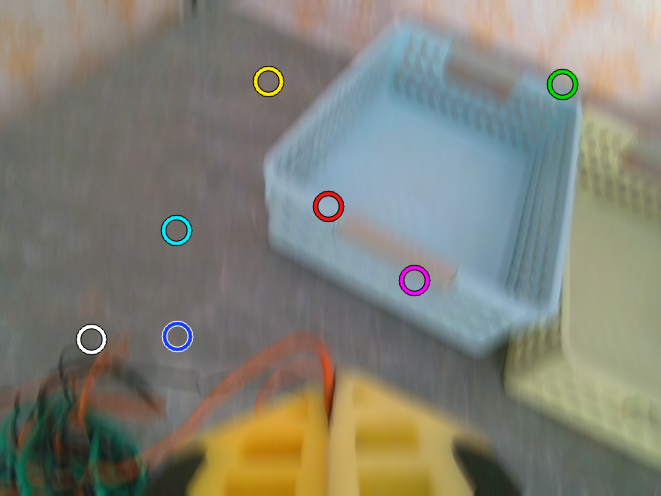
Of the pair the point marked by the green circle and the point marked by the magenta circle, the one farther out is the point marked by the green circle.
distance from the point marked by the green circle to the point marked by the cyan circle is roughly 45 cm
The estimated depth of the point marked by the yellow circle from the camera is 46 cm.
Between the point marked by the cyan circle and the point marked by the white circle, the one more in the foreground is the point marked by the white circle.
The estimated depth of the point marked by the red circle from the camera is 26 cm.
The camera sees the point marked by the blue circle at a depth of 28 cm.
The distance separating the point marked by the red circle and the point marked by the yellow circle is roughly 27 cm.
